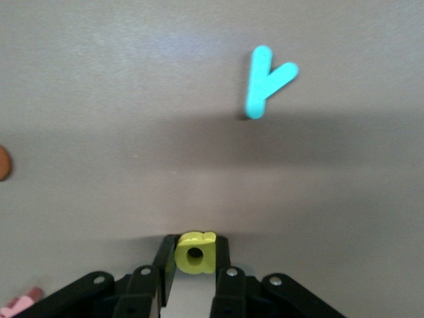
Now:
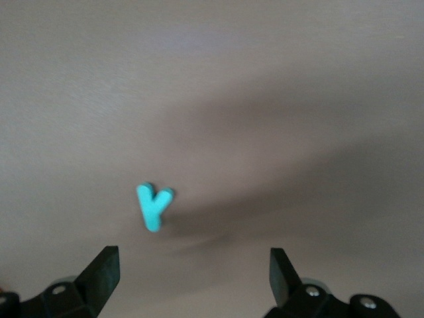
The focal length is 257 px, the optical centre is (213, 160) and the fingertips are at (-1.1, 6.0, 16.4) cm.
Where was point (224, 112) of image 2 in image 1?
out of view
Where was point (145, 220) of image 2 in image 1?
[247, 97]
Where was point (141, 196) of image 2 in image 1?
[257, 62]
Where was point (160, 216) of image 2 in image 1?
[266, 99]
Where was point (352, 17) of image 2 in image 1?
out of view
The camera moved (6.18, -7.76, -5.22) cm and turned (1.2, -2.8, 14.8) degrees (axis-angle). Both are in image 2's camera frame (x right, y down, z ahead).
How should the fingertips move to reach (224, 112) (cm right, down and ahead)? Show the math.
Match in image 1: out of view, so can't triangulate
Depth: about 17.1 cm
Right of the camera = (x - centre x) * depth / focal length = (224 - 213) * 17.1 / 257 = 0.7 cm
Down from the camera = (y - centre y) * depth / focal length = (112 - 160) * 17.1 / 257 = -3.2 cm
From the fingertips = (right, down, depth) - fingertips = (0.7, -3.2, 17.1) - (-1.1, 6.0, 16.4) = (1.8, -9.2, 0.7) cm
Would closing now pinch that exact spot? no
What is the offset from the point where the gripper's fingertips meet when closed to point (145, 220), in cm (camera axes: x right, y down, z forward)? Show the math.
Match in image 1: (247, 97)
Lens distortion: small
Without the rotation = (247, 97) rotated by (-1.2, 2.8, -14.8) degrees = (243, 94)
Disparity in y = 94 - 220 = -126 px
Pixels from centre = 94 - 160 = -66 px
Depth = (focal length * move down - pixels from centre * move ahead) / disparity = (257 * (-7.76) - (-66) * (-5.22)) / (-126) = (-1994.32 - 344.52) / (-126) = -2338.84 / (-126) = 18.6 cm
Right of the camera = (x - centre x) * depth / focal length = (145 - 213) * 18.6 / 257 = -4.9 cm
Down from the camera = (y - centre y) * depth / focal length = (220 - 160) * 18.6 / 257 = 4.3 cm
From the fingertips = (right, down, depth) - fingertips = (-4.9, 4.3, 18.6) - (-1.1, 6.0, 16.4) = (-3.8, -1.7, 2.2) cm
Would closing now pinch that exact spot? no
